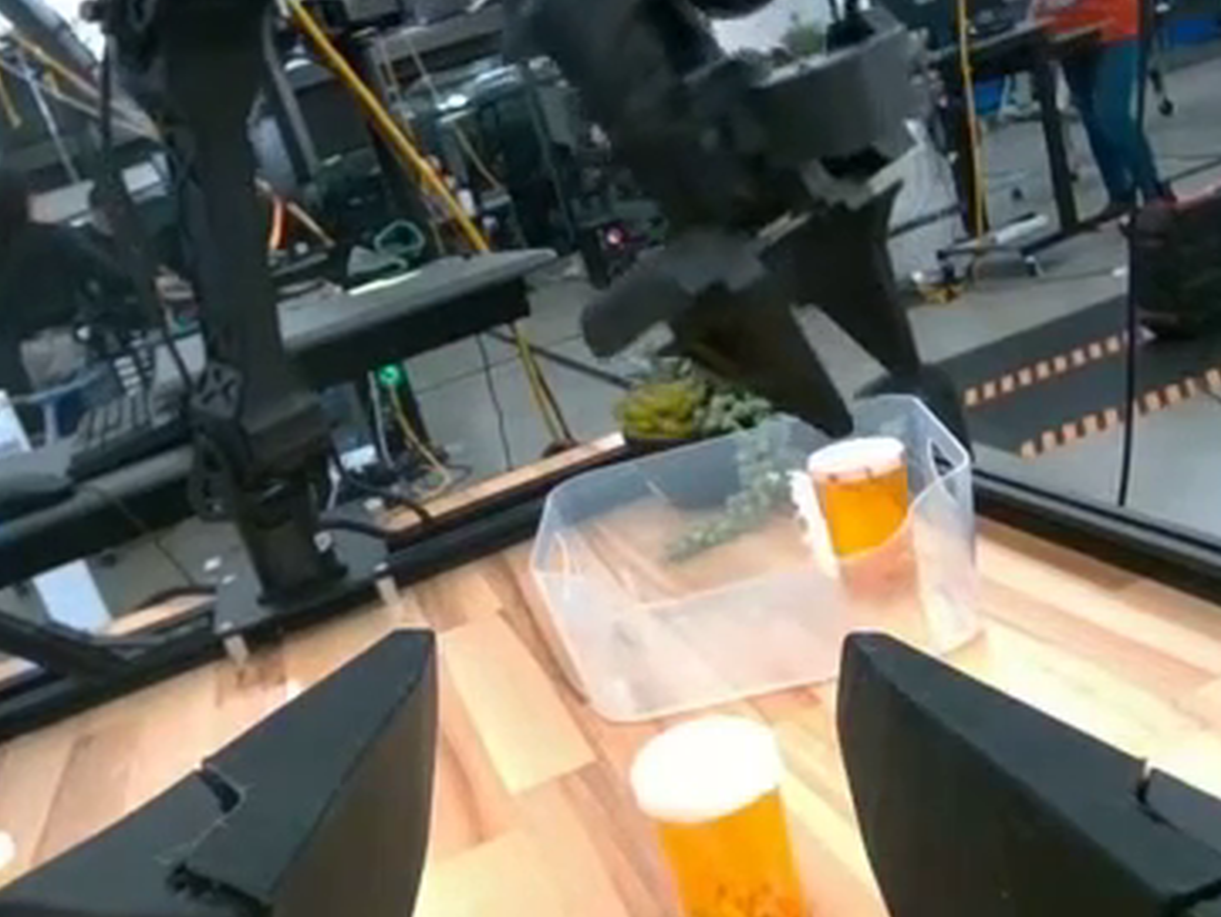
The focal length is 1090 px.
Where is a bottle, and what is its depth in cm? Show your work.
Position in the image: (723, 837)
Opposite edges: (667, 865), (786, 825)
Size in the image = sqrt((786 - 667)^2 + (865 - 825)^2) = 126 px
Actual size ≈ 3.8 cm
Distance = focal length * actual size / size in the image = 1090 * 3.8 / 126 = 32.9 cm
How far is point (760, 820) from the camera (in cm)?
32.5
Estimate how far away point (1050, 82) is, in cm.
410.4
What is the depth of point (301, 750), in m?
0.077
